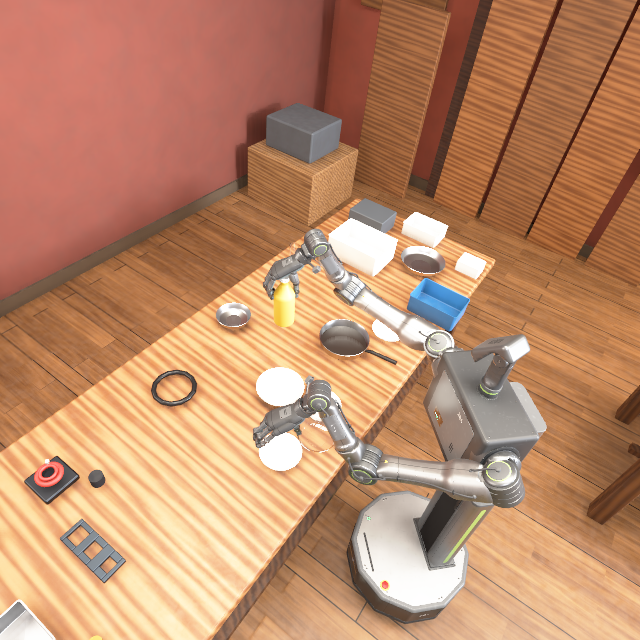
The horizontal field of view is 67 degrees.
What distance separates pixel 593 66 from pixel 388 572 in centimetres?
409.3

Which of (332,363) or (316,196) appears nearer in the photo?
(332,363)

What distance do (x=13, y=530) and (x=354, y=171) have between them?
4323mm

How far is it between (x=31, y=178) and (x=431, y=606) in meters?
3.522

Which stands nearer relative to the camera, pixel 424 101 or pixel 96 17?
pixel 96 17

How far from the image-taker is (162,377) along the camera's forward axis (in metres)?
2.203

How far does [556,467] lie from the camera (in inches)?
123.04

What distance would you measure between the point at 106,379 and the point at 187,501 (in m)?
0.723

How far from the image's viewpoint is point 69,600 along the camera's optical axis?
1566mm

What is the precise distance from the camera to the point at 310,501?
1.887 m

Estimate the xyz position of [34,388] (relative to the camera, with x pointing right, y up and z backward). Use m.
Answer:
(-1.860, -0.446, -3.149)

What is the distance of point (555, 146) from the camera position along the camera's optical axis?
14.399 ft

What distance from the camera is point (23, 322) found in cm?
353.9

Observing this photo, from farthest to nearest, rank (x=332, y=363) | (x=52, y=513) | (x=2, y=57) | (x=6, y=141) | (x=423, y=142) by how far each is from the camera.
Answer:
1. (x=423, y=142)
2. (x=6, y=141)
3. (x=2, y=57)
4. (x=332, y=363)
5. (x=52, y=513)

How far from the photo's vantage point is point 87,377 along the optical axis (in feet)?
10.670

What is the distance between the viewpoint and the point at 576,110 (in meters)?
4.145

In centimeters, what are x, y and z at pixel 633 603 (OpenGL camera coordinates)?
(167.2, -151.2, -257.7)

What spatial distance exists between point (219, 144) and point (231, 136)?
0.171m

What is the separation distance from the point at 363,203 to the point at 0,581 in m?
2.728

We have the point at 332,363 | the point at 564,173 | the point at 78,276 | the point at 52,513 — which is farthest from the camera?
the point at 564,173

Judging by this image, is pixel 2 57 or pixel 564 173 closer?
pixel 2 57

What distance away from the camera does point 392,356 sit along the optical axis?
2475mm

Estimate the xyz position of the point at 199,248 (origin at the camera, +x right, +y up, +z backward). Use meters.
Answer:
(-1.091, 0.647, -4.375)
